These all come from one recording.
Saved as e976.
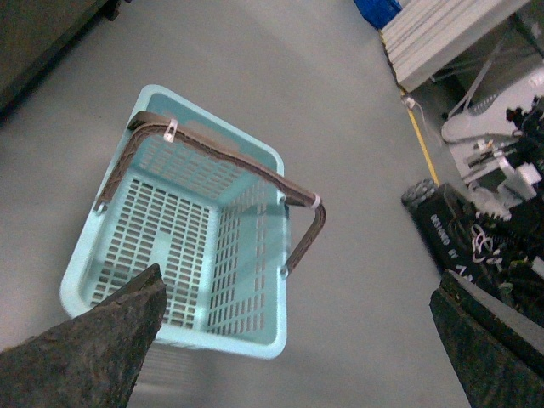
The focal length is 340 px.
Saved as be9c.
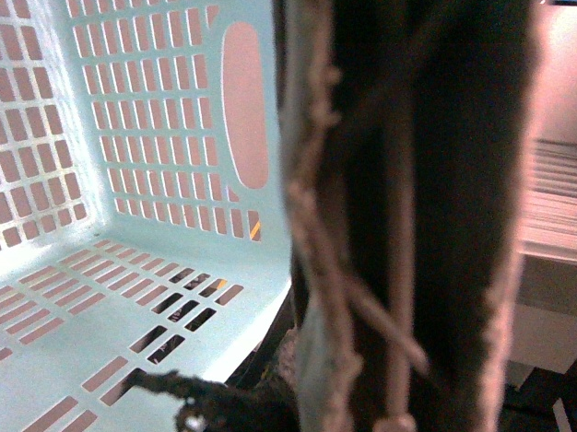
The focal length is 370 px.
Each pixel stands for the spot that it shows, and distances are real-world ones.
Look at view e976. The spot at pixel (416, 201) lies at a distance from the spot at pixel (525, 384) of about 60.9 in.
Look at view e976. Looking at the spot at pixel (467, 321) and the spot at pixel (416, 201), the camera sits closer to the spot at pixel (467, 321).
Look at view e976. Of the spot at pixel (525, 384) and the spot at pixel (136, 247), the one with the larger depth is the spot at pixel (136, 247).
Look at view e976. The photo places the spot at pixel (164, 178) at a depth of 27.3 in.
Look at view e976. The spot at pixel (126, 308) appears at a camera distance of 3.1 in.
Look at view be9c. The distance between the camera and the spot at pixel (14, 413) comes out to 7.2 in.
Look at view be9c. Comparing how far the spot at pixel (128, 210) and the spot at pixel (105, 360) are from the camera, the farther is the spot at pixel (128, 210).
